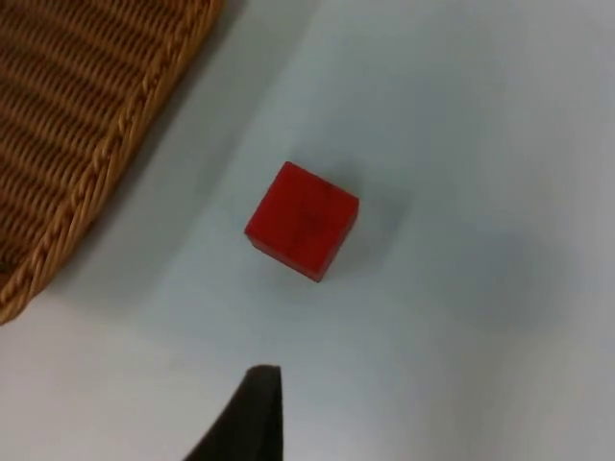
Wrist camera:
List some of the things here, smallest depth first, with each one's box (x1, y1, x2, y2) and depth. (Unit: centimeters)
1. red cube: [245, 161, 359, 281]; 33.0 cm
2. brown wicker basket: [0, 0, 221, 324]; 39.7 cm

